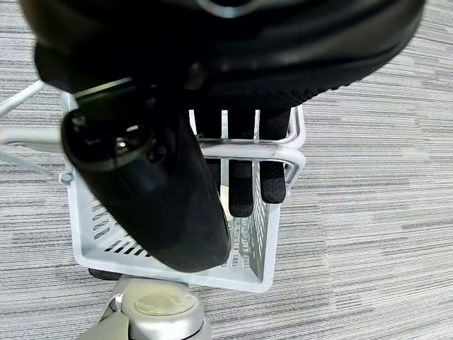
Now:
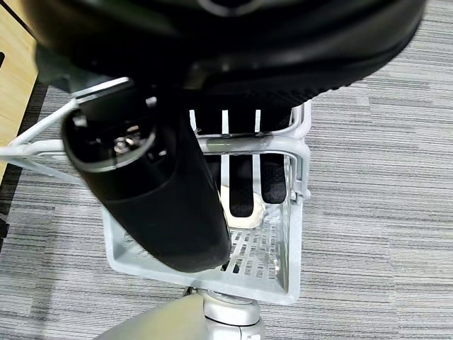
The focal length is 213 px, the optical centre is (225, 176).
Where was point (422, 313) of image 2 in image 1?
[351, 270]
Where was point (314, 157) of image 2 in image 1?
hidden
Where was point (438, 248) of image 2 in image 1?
[360, 210]
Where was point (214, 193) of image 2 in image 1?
on the gripper
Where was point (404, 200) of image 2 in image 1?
[330, 169]
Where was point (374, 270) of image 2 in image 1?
[308, 237]
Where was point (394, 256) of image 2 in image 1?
[324, 221]
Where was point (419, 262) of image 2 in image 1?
[345, 224]
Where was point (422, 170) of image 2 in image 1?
[343, 141]
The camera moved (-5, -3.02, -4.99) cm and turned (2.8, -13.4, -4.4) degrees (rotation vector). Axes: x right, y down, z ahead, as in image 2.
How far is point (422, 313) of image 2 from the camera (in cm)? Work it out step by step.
Match in image 1: (351, 270)
Lens distortion: small
Corrected for the turn = (351, 270) rotated by (-2.8, 13.4, 4.4) degrees = (425, 316)
Disparity in x = 425 - 422 = 3 px, too small to triangulate
Depth ≈ 55.1 cm
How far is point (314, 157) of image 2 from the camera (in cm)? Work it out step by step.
Match in image 1: hidden, so can't triangulate
Depth ≈ 68.4 cm
